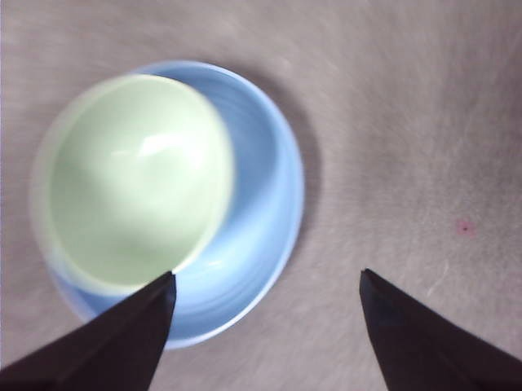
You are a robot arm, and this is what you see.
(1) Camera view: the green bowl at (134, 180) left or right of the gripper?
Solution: left
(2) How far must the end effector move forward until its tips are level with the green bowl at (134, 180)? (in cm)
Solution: 18cm
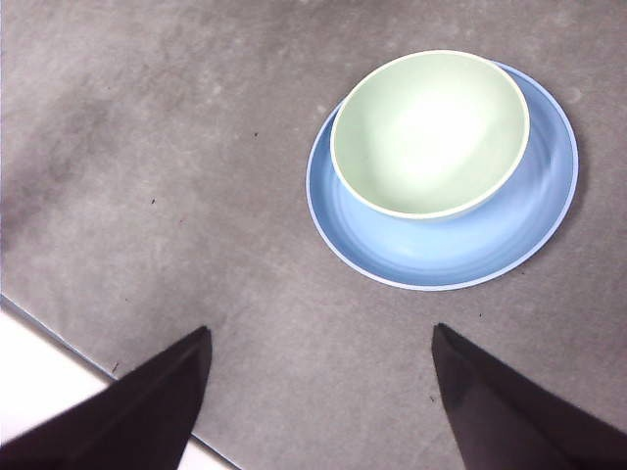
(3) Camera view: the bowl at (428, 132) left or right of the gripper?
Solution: right
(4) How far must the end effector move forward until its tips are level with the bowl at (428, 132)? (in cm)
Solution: 28cm
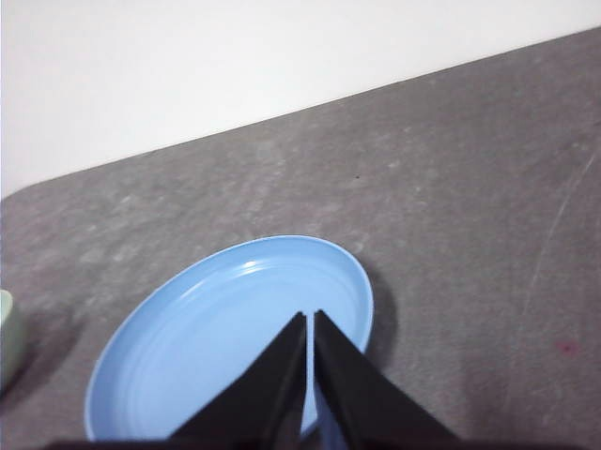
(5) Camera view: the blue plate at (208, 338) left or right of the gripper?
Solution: left
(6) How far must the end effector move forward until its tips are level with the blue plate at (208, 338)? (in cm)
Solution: 16cm
